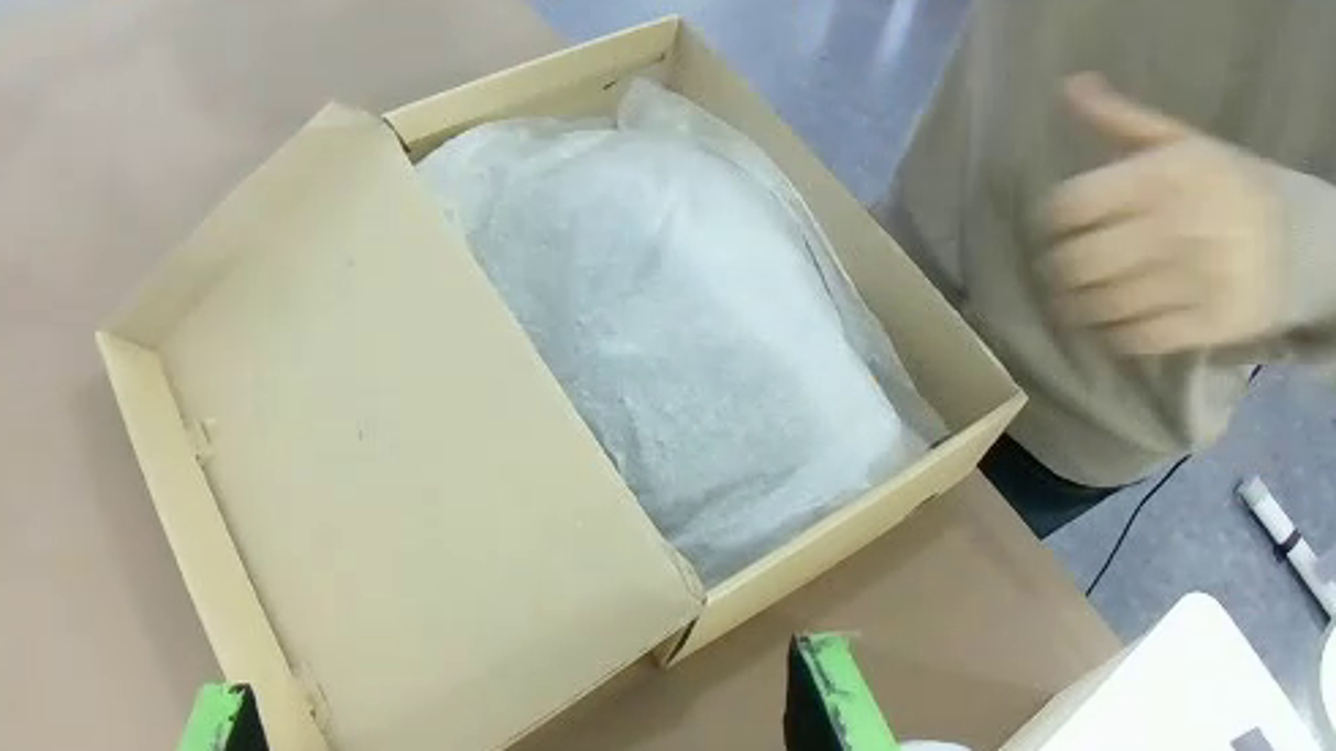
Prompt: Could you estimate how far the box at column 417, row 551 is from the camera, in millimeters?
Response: 479 millimeters

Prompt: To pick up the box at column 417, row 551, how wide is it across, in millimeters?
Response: 426 millimeters

